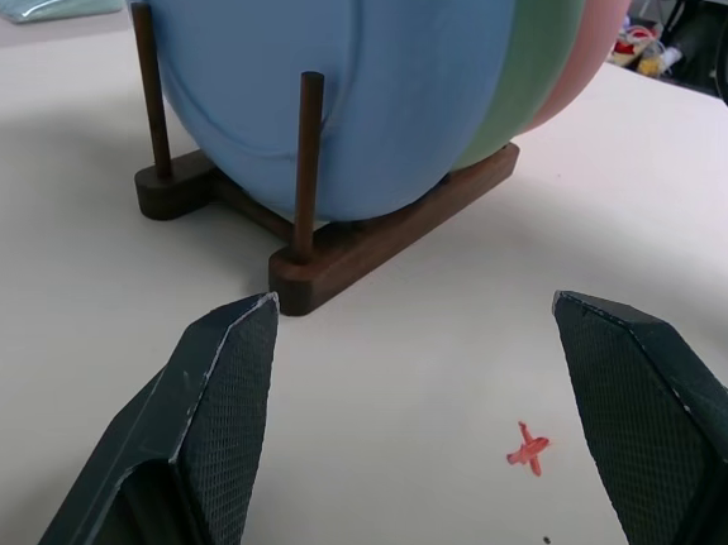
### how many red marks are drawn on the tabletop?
just one

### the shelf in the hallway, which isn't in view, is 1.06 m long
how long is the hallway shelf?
the hallway shelf is 1.06 m long.

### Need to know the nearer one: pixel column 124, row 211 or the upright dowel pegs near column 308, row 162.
The upright dowel pegs near column 308, row 162.

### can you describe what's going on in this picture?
a dark wooden rack sits on a white table, holding big rounded items in blue, green and pink. two dark gripper fingers with textured pads reach in from the bottom, and there's a little red cross marked on the table. some clutter is blurry in the top right corner.

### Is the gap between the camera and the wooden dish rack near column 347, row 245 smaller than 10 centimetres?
No.

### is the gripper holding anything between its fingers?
no, it's empty

